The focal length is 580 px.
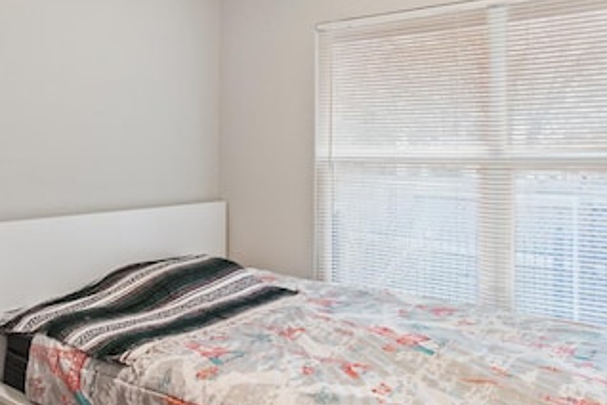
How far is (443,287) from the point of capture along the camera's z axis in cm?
301

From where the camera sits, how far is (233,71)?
3.48 meters

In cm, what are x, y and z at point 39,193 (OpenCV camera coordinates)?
(-117, -4, 241)

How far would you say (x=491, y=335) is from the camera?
2283 millimetres

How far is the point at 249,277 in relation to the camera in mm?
2849

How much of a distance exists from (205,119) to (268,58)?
1.67 feet

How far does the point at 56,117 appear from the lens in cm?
247

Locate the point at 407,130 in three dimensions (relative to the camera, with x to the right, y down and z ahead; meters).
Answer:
(0.49, -0.36, 3.04)

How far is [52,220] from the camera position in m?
2.33

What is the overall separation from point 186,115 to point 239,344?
1685 millimetres

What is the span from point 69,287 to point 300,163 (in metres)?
1.44

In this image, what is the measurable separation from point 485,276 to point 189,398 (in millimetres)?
1716

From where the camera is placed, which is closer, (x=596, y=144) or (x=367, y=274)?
(x=596, y=144)

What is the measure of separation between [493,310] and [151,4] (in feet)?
7.19

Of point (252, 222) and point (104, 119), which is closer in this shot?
point (104, 119)

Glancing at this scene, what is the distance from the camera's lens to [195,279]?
8.61ft

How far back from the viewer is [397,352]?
6.60 feet

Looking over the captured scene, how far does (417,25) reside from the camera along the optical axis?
2.98 m

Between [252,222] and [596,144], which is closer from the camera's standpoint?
[596,144]

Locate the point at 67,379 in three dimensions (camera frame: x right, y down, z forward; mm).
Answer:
(-791, 595, 1860)

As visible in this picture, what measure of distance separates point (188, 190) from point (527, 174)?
169 cm
